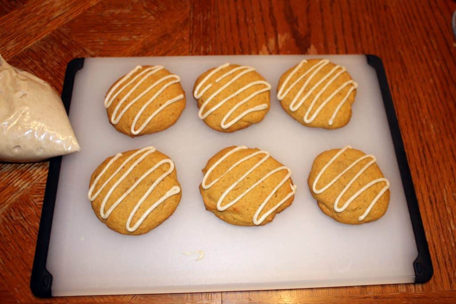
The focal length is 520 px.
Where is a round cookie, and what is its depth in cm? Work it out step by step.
Location: (246, 186)
Opposite edges: (202, 180), (293, 193)
Size in the image = sqrt((293 - 202)^2 + (193 - 180)^2) = 92 px
Actual size ≈ 9.2 cm
Depth = focal length * actual size / size in the image = 520 * 9.2 / 92 = 52.0 cm
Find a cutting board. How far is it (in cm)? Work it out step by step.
Location: (198, 227)
Opposite edges: (45, 200), (412, 192)
Size in the image = sqrt((412 - 45)^2 + (200 - 192)^2) = 367 px
Actual size ≈ 37.4 cm
Depth = focal length * actual size / size in the image = 520 * 37.4 / 367 = 53.0 cm
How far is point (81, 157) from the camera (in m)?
0.554
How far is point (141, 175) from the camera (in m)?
0.522
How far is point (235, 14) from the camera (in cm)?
63.8
